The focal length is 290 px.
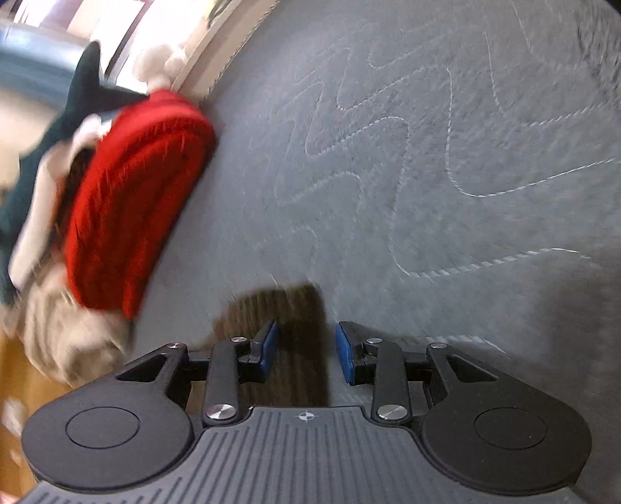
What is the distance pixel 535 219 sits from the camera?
0.289 feet

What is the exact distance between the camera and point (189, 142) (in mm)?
520

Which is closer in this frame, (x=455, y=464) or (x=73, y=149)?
(x=455, y=464)

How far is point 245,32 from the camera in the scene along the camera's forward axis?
824 mm

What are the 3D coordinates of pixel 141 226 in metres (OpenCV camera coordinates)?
(-0.386, -0.079, 0.602)

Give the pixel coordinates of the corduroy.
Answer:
(287, 330)

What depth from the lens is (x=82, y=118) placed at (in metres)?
0.529

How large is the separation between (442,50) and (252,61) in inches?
22.99

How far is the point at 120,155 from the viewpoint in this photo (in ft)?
1.557

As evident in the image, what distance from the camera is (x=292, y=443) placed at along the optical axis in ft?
0.160

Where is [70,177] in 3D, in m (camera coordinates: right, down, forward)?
(-0.614, -0.218, 0.543)

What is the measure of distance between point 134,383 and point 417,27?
0.290m

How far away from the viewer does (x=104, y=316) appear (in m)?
0.683

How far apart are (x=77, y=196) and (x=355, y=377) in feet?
2.640

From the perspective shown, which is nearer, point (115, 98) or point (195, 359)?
point (195, 359)

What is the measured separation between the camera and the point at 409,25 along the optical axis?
7.00 inches

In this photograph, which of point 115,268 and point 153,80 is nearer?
point 115,268

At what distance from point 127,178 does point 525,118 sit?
2.080 feet
